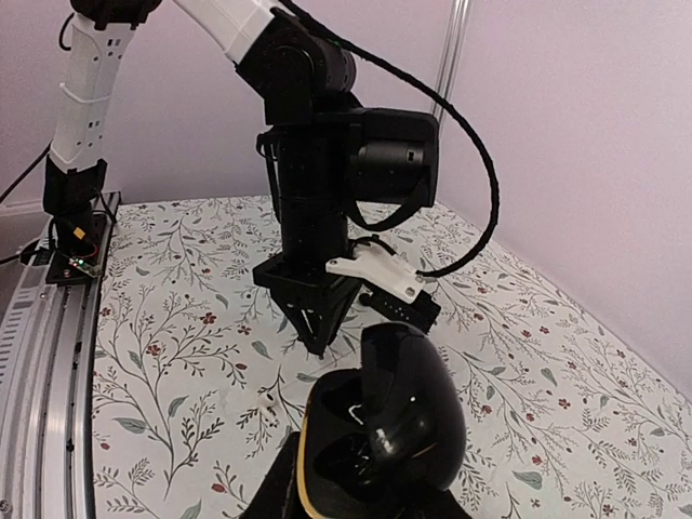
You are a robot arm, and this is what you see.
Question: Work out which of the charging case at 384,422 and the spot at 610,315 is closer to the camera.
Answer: the charging case at 384,422

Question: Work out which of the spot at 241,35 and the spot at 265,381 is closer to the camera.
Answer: the spot at 241,35

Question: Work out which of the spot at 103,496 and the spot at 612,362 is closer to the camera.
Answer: the spot at 103,496

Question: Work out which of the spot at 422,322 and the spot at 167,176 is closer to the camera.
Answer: the spot at 422,322

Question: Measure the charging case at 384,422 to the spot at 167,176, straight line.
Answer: about 0.745 m

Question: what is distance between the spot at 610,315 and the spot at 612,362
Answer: about 0.126 m

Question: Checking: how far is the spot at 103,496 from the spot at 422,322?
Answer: about 0.287 m

